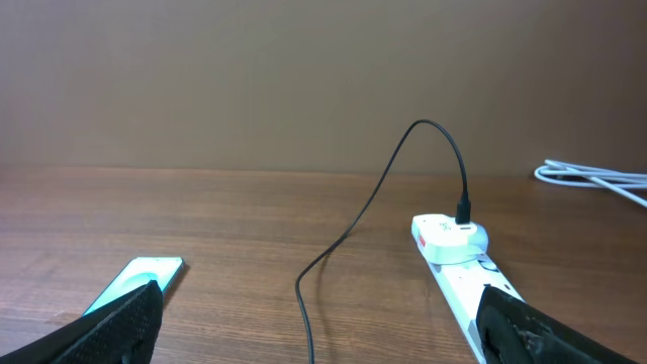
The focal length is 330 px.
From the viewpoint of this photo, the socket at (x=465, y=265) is 34.7 cm away.
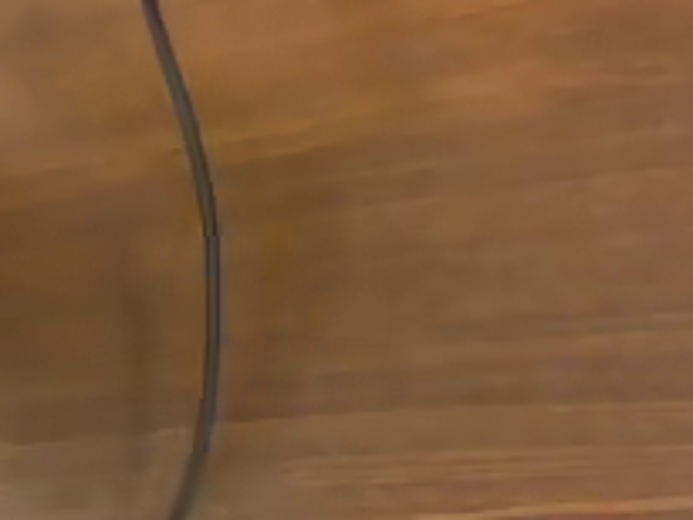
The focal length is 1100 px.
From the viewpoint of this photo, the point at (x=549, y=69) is 34.9 cm away.
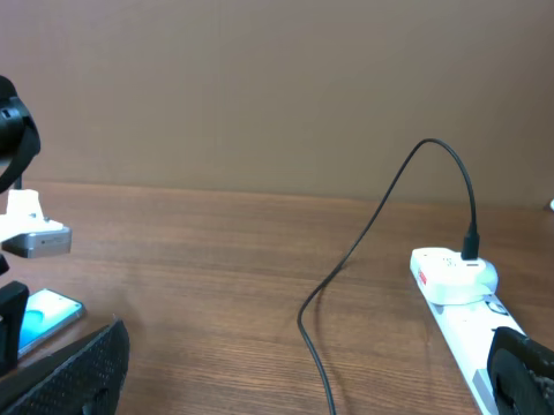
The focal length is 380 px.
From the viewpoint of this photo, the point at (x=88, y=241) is 53.2 cm away.
